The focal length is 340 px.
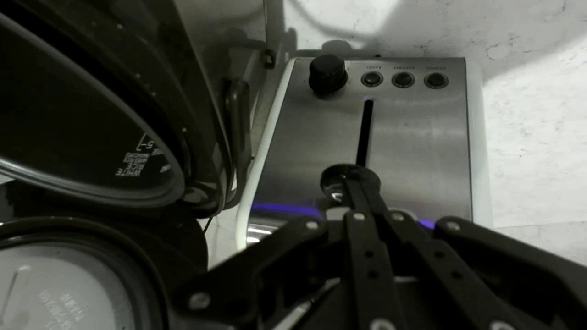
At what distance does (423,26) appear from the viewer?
26.0 cm

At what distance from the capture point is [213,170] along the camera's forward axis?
19.9 cm

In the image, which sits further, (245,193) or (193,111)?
(245,193)

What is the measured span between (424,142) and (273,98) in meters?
0.123

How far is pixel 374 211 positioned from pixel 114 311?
201 mm

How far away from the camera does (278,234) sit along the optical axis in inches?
4.51

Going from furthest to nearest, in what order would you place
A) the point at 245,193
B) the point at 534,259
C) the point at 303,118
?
the point at 303,118, the point at 245,193, the point at 534,259

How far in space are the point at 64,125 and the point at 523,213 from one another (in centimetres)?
55.5

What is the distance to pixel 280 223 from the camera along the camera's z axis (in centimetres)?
21.3

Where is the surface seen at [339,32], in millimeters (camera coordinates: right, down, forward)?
(36, -112, 281)

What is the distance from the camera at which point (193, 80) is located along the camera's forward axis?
0.485 feet

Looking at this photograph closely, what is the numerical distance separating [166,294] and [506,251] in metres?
0.220

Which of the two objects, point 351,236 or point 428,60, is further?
point 428,60

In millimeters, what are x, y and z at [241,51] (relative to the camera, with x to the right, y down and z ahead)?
(-32, -66, 195)

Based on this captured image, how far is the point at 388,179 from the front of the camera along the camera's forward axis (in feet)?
0.690

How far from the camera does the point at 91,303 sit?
23.3cm

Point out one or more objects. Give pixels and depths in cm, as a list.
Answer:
- round black lever knob (330, 183): 18.4 cm

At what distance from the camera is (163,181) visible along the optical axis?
234 mm
